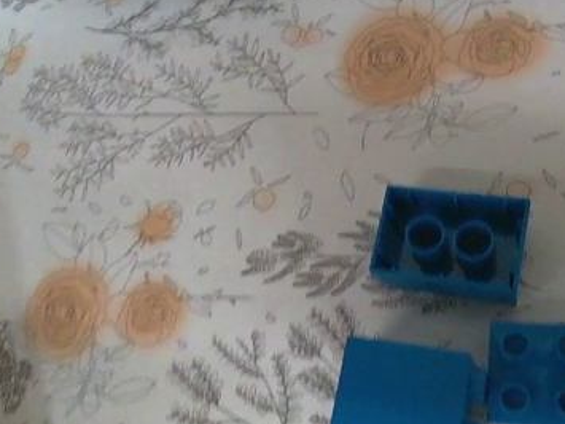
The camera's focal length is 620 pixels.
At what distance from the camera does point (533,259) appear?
approx. 20.8 cm
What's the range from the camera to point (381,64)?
approx. 25.8 cm
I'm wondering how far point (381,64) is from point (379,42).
approx. 1.1 cm
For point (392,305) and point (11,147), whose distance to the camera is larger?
point (11,147)
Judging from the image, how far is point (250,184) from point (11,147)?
approx. 13.1 cm
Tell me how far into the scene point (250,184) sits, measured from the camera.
approx. 25.9 cm
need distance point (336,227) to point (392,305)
approx. 3.8 cm
